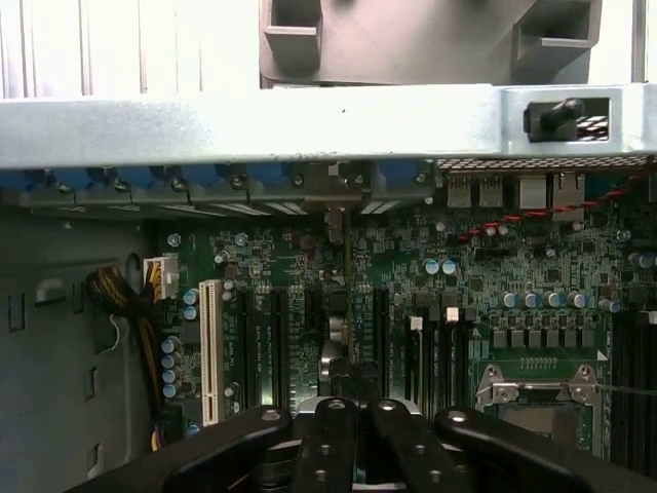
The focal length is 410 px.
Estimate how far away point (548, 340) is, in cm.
23.5
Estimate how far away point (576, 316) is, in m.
0.240
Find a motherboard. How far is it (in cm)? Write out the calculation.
Position in the image: (434, 305)
Endpoints: (164, 327), (622, 329)
Apparent size = sqrt((622 - 164)**2 + (329 - 327)**2) = 458 px
True size ~ 27.7 cm
Depth = focal length * true size / apparent size = 410 * 27.7 / 458 = 24.8 cm
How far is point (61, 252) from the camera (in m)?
0.172
